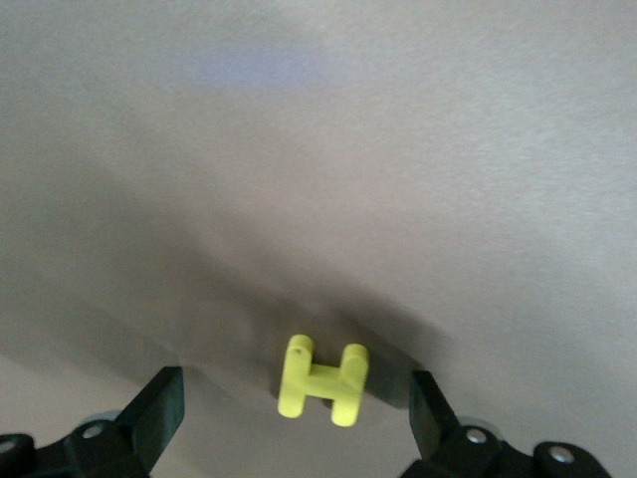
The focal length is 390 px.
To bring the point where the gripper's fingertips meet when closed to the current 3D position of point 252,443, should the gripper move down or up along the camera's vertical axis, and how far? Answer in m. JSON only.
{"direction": "down", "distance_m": 0.020}

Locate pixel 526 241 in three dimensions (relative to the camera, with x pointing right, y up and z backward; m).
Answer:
(0.066, 0.001, -0.124)

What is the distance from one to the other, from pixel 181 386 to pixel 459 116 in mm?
137

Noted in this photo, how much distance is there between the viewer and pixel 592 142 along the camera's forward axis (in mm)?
114

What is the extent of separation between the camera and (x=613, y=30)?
0.104 m

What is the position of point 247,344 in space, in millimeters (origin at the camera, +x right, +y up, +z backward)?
(-27, -37, -143)

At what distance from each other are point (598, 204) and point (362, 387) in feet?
0.321

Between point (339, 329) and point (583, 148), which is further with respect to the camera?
point (339, 329)

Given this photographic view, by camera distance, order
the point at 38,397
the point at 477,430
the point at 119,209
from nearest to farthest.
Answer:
the point at 477,430, the point at 119,209, the point at 38,397

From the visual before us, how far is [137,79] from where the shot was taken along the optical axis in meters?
0.114

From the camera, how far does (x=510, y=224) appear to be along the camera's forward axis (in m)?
0.123

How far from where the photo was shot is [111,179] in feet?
0.409

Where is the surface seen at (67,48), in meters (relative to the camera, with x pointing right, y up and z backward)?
(-0.075, 0.057, -0.112)

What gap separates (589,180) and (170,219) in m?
0.133

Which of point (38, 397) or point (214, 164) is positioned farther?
point (38, 397)

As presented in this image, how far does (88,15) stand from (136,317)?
0.098 metres

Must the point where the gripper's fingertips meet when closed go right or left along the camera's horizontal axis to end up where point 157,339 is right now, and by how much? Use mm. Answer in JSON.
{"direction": "left", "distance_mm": 51}

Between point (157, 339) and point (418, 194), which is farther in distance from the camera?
point (157, 339)

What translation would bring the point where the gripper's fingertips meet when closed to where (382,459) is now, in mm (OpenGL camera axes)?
(35, -27, 7)

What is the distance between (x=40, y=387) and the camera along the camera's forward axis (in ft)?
0.506

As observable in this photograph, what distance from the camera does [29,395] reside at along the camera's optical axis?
15.6 centimetres

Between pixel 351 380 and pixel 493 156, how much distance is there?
0.289ft

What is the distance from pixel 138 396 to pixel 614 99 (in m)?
0.170

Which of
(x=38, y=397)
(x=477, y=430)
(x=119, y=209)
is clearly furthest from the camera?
(x=38, y=397)

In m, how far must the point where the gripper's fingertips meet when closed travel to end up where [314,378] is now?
0.031

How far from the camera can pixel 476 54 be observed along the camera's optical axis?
10.7 centimetres

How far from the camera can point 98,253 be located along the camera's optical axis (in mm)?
134
